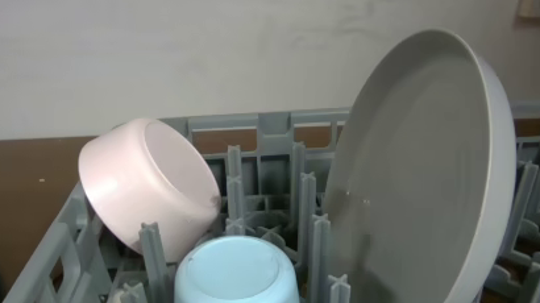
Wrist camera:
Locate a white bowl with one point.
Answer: (149, 186)
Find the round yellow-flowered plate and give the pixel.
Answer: Not in view
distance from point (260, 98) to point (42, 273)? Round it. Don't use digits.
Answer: Forty-four centimetres
